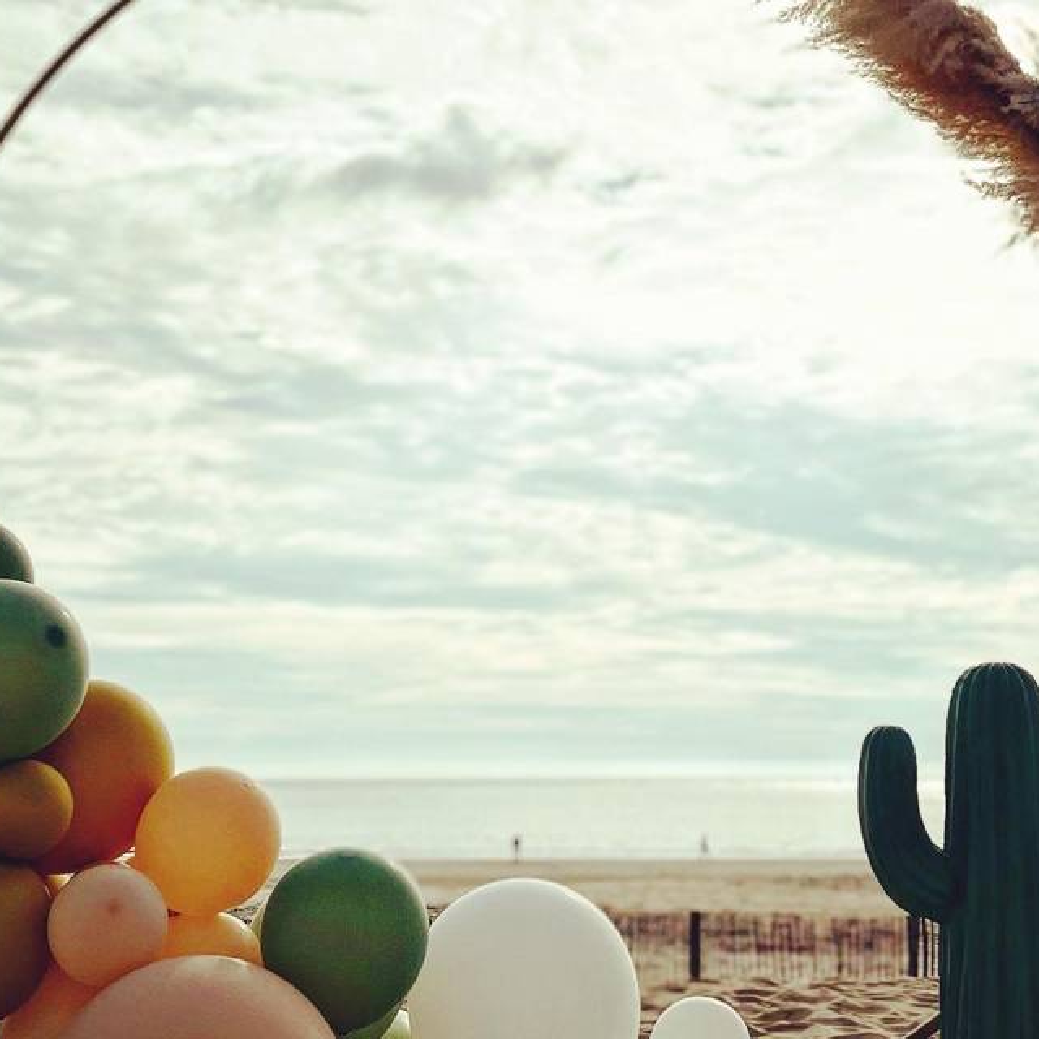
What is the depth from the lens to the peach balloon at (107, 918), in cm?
358.6
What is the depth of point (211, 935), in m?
3.85
